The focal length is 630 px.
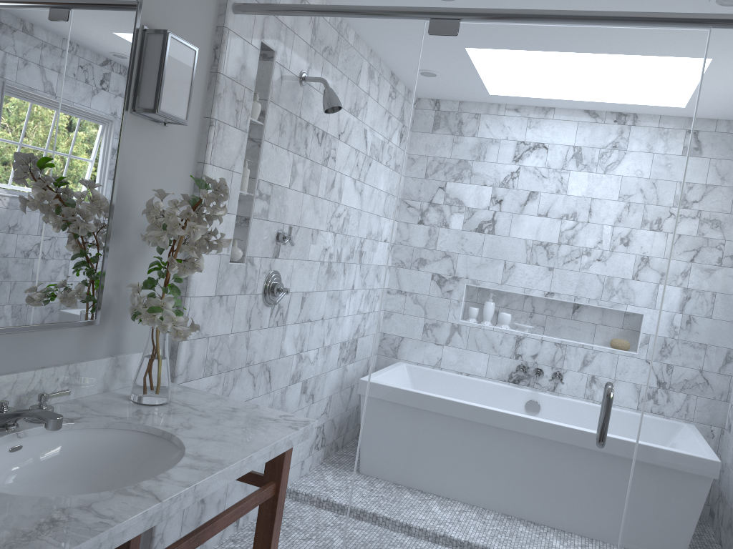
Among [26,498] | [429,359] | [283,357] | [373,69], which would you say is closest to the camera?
[26,498]

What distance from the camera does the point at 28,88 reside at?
5.09 feet

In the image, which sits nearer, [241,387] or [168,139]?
[168,139]

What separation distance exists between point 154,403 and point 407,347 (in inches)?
171

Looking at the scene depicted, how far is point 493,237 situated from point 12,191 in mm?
5265

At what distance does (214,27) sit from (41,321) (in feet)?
3.90

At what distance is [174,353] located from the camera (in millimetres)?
2306

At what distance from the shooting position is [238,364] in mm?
4915

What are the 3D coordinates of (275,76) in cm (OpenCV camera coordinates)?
(-87, -189, 605)

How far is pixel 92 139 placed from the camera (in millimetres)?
1770

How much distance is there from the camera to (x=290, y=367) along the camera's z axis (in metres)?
5.16

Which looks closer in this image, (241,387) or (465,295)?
(241,387)

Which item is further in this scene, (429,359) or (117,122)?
(429,359)

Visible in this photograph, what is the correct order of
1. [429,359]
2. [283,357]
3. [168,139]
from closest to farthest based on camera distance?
[168,139] → [283,357] → [429,359]

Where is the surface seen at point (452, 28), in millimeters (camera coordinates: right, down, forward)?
(271, -781, 2011)

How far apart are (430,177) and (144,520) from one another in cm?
591

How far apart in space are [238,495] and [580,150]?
4.69 meters

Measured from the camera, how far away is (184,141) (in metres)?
2.19

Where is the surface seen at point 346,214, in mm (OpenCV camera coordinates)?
(-188, -578, 6064)

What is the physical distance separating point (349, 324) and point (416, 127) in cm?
260

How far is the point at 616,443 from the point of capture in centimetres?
469

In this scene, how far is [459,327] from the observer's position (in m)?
6.05

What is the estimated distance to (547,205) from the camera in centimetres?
639
